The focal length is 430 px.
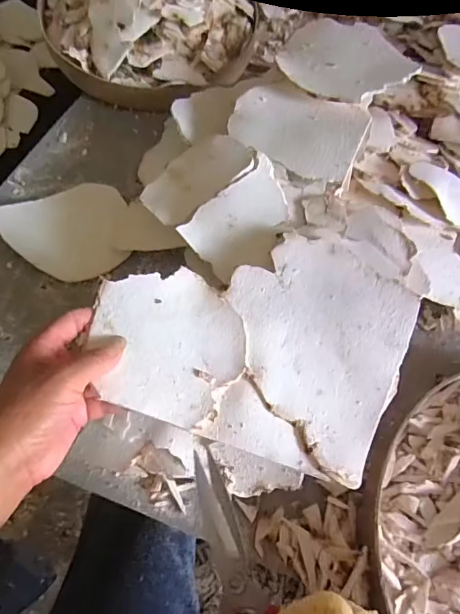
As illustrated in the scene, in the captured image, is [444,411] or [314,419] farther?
[444,411]

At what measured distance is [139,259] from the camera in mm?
475

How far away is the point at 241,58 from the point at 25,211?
352 millimetres

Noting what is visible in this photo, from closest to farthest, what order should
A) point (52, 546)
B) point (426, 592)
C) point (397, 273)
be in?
point (426, 592) → point (397, 273) → point (52, 546)

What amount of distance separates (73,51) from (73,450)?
0.49 metres

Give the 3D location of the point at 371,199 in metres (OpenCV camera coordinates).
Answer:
(0.146, -0.111, 0.446)

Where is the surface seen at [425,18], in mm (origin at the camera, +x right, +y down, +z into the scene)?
(296, -437, 652)

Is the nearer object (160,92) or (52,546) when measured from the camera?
(160,92)

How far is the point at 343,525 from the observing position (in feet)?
1.11

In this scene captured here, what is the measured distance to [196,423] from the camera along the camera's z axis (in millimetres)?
312

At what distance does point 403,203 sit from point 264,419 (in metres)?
0.27

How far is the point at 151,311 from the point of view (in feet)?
1.10

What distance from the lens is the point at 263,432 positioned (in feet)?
1.04

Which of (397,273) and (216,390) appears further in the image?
(397,273)

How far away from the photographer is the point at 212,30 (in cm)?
56.9

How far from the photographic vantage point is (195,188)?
42.8 centimetres

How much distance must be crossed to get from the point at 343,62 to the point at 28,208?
0.39 metres

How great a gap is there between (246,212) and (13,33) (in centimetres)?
93.7

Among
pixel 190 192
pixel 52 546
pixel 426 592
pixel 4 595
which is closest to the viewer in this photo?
pixel 4 595

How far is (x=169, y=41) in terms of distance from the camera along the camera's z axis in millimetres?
549

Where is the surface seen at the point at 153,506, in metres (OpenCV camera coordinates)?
(-0.064, 0.168, 0.363)

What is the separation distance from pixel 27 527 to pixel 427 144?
3.083 feet

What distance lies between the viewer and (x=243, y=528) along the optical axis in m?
0.35
